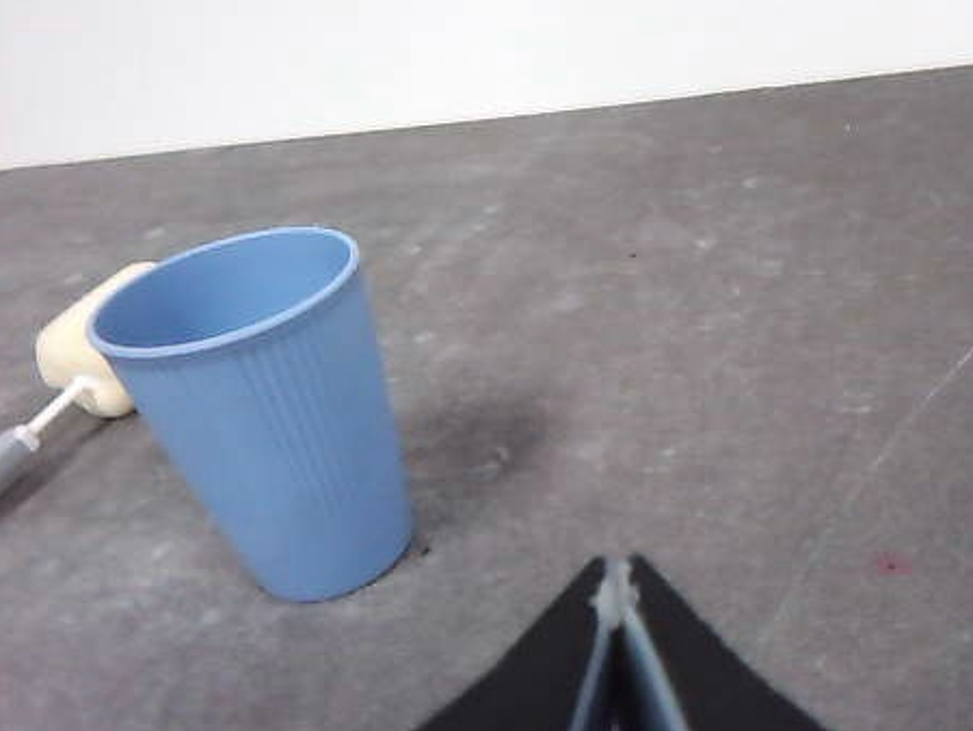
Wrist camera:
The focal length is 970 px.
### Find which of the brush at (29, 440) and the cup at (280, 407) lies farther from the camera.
brush

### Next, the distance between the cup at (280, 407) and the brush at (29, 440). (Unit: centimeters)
21.1

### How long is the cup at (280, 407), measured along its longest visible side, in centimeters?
12.2

